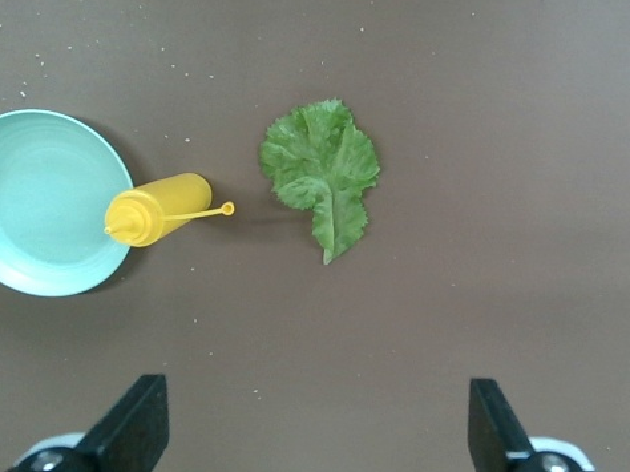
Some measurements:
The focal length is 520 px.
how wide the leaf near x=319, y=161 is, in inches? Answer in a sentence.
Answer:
Side to side, the width of the leaf near x=319, y=161 is about 4.3in.
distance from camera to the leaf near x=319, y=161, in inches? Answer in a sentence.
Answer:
The leaf near x=319, y=161 appears at a camera distance of 21.2in.
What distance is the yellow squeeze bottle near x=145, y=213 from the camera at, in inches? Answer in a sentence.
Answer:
The range from the camera to the yellow squeeze bottle near x=145, y=213 is 16.0in.
